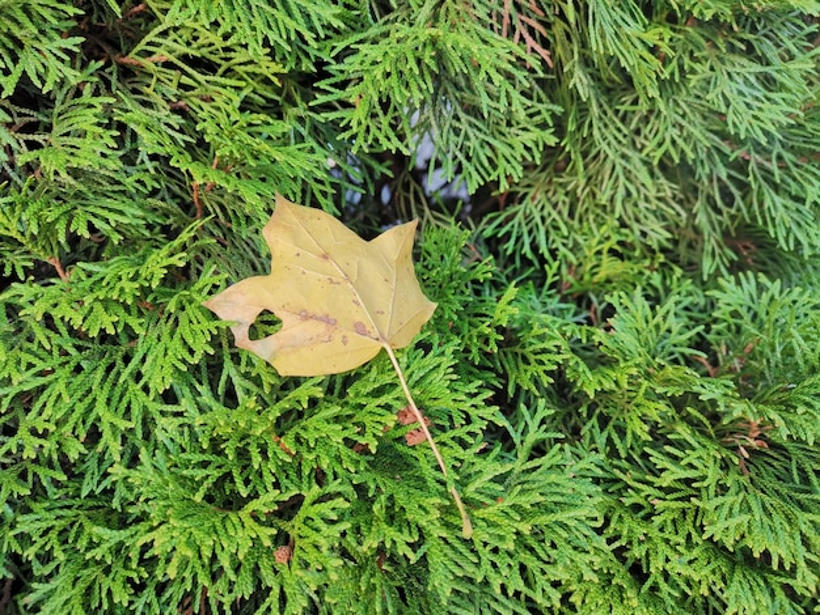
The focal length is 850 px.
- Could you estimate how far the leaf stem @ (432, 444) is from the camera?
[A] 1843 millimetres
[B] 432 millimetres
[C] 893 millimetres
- [B]
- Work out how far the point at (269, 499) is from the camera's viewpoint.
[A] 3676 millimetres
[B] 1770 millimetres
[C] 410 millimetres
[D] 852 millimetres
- [C]
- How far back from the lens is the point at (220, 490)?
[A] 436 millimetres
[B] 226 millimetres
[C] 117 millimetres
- [A]
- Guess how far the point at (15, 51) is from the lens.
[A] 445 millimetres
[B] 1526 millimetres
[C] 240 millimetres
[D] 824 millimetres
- [A]
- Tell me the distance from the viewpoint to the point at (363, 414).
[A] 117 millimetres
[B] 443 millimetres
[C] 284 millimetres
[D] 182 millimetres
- [B]
